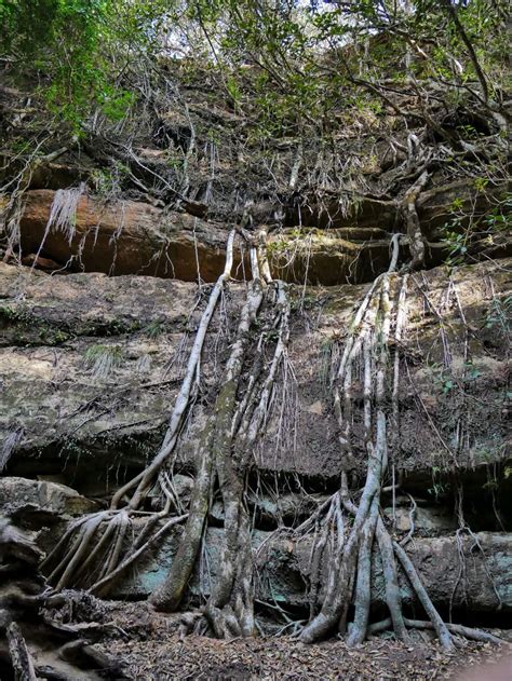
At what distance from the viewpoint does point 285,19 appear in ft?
16.7

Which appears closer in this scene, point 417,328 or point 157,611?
point 157,611

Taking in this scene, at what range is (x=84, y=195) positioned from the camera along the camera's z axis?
5.73m

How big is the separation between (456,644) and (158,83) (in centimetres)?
798

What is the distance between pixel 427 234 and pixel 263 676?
466 cm

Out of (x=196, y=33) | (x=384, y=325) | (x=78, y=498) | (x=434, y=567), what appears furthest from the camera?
(x=196, y=33)

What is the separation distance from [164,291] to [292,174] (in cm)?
236

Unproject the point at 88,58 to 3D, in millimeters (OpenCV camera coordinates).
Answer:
(-1897, -3184, 5816)

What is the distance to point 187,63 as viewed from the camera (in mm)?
8242

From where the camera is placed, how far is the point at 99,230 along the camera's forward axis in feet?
18.3

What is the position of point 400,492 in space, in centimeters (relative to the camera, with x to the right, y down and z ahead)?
(97, 102, 345)

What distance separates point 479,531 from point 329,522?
0.94 meters

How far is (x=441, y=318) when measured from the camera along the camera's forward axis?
14.0 feet

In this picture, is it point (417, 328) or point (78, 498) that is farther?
point (417, 328)

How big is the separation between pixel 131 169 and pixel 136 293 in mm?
1997

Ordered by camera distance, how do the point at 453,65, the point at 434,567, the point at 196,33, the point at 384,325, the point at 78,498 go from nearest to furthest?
the point at 434,567 < the point at 78,498 < the point at 384,325 < the point at 453,65 < the point at 196,33

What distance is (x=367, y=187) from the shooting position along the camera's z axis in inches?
246

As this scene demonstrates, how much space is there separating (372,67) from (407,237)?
284cm

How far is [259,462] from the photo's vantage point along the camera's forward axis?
3654 mm

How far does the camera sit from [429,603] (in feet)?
9.04

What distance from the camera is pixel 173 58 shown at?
841 cm

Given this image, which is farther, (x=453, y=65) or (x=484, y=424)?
(x=453, y=65)

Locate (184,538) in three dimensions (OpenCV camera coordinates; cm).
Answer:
(-45, 125, 325)
